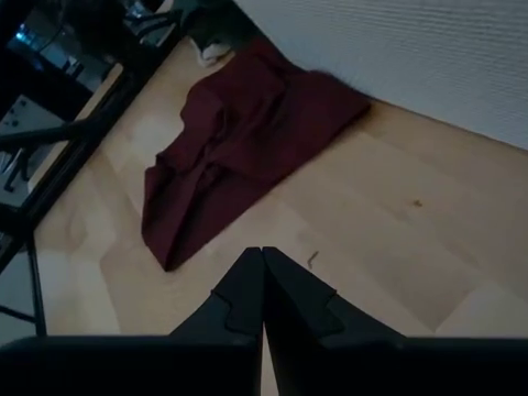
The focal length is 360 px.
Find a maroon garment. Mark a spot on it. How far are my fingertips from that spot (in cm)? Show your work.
Where the fingertips would meet: pixel (262, 261), depth ≈ 10.9 cm
Maroon garment: pixel (266, 111), depth ≈ 34.9 cm
Forward = object depth - fingertip depth = 34.9 - 10.9 = 24.0 cm
Right of the fingertips ≈ 2.7 cm
Down from the fingertips ≈ -10.5 cm
Distance = sqrt(forward^2 + right^2 + down^2) = sqrt(24.0^2 + 2.7^2 + (-10.5)^2) = 26.3 cm
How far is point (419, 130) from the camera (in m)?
0.26
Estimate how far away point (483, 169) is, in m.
0.22
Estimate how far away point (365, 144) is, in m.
0.29
